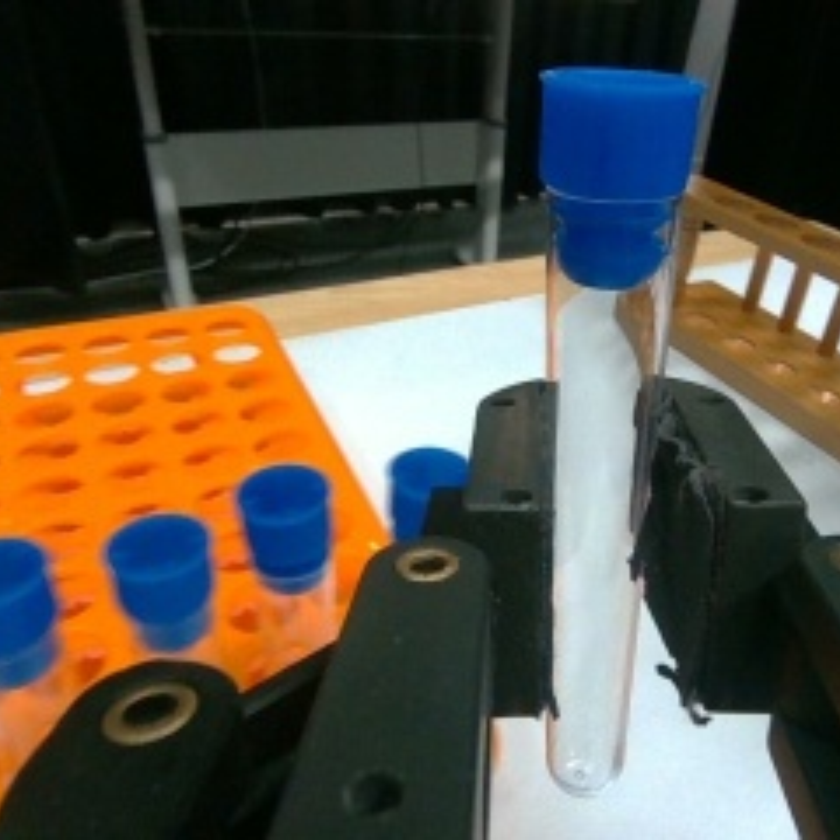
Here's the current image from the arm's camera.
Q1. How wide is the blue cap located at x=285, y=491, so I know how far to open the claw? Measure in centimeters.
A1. 1.4 centimeters

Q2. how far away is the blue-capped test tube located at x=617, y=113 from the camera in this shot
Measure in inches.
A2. 2.5 inches

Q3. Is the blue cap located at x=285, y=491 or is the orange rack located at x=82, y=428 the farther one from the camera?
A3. The orange rack

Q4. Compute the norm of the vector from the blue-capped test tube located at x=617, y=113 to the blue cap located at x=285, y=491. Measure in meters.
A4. 0.094 meters

